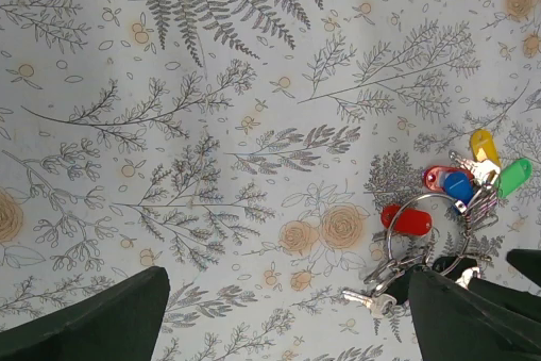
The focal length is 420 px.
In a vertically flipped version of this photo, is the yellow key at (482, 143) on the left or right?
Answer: Right.
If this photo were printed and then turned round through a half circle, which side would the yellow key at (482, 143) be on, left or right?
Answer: Left.
